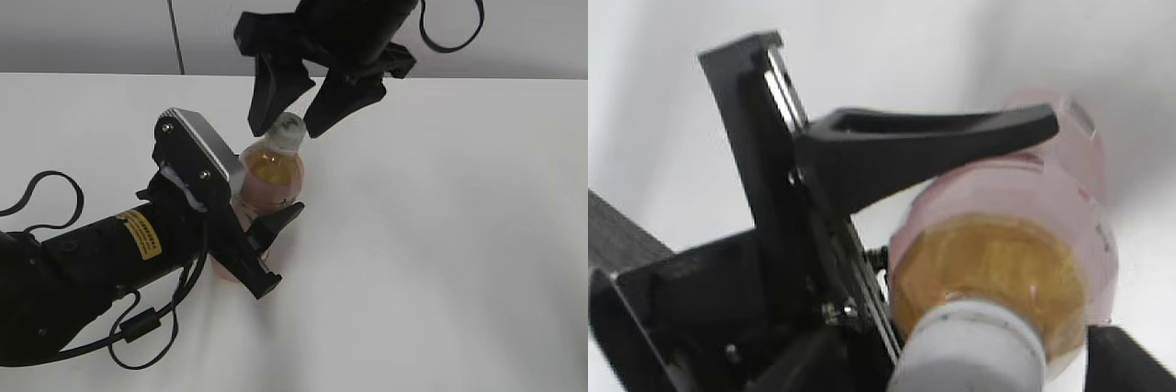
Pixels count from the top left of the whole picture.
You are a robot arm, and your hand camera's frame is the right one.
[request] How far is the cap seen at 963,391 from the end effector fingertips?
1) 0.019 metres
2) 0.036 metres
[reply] 1)
